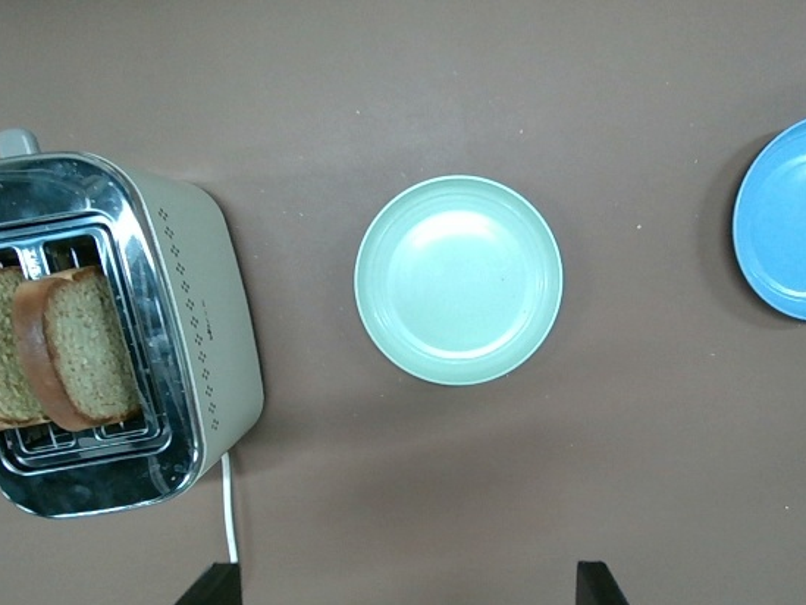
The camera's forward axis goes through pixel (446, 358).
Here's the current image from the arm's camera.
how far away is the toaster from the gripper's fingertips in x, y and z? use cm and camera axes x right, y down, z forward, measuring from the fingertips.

(-24.5, -15.6, 20.1)

